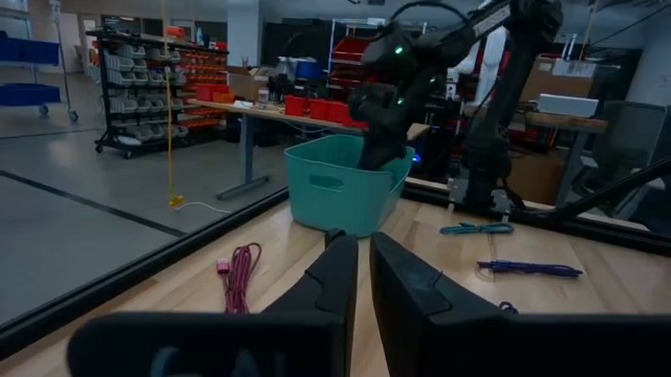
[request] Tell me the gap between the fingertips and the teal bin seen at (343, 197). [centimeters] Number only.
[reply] 41.0
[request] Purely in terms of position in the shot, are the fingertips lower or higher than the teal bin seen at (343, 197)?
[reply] lower
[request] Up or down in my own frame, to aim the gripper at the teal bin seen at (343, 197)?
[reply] down
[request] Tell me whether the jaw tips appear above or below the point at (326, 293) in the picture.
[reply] above
